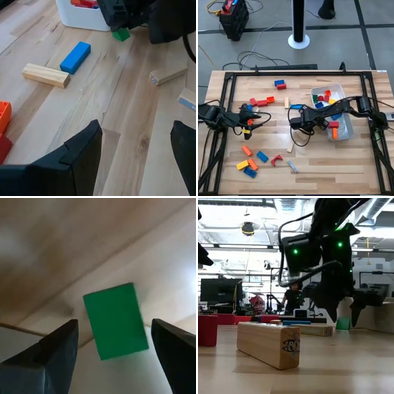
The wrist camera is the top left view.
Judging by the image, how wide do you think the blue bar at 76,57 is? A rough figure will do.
The blue bar at 76,57 is roughly 3 centimetres across.

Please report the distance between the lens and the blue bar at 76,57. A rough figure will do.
The estimated depth of the blue bar at 76,57 from the camera is 32 centimetres.

